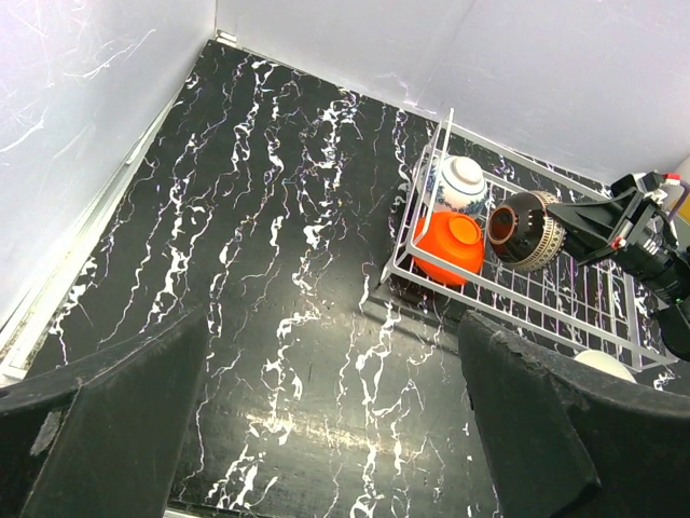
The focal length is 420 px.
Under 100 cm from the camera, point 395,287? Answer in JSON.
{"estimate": true}
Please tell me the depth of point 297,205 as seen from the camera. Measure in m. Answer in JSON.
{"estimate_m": 0.63}
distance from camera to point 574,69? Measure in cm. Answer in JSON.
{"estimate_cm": 72}
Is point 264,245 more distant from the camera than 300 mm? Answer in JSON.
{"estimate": true}
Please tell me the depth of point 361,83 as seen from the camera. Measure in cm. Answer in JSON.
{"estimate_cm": 80}
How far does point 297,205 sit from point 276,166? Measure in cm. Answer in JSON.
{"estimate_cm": 8}
